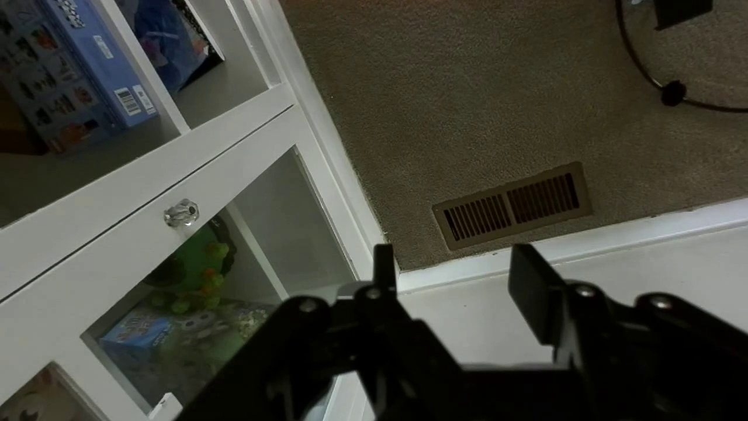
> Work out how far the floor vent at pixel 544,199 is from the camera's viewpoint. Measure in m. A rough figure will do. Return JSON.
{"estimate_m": 0.95}
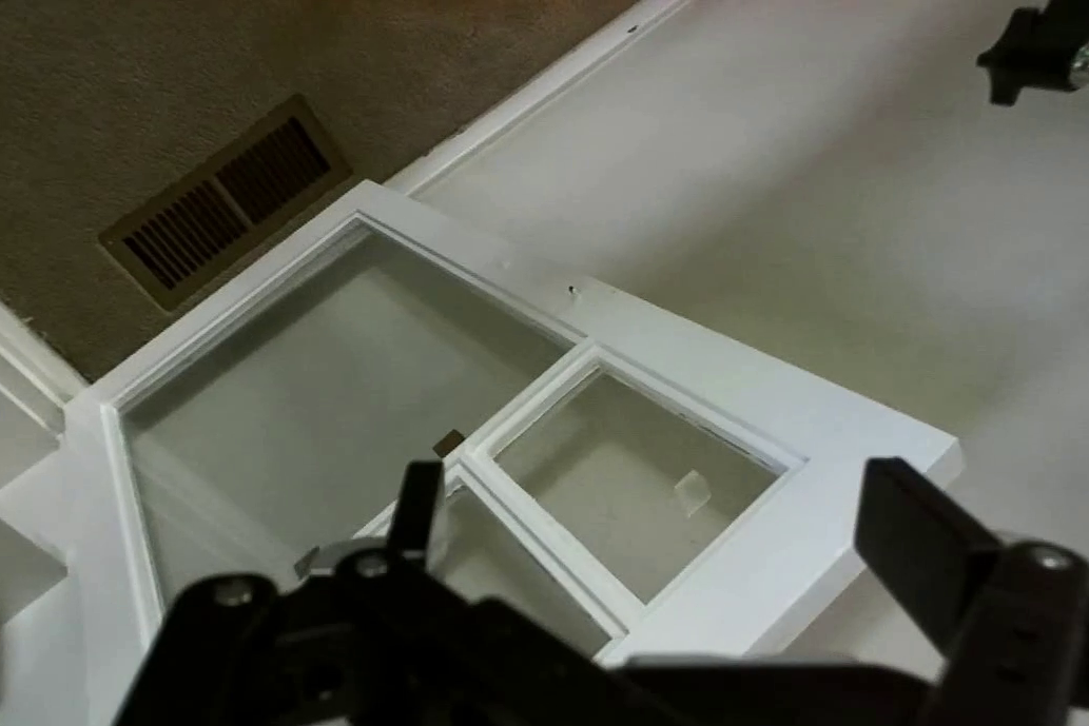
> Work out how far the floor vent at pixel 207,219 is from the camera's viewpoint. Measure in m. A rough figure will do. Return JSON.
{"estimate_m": 1.08}
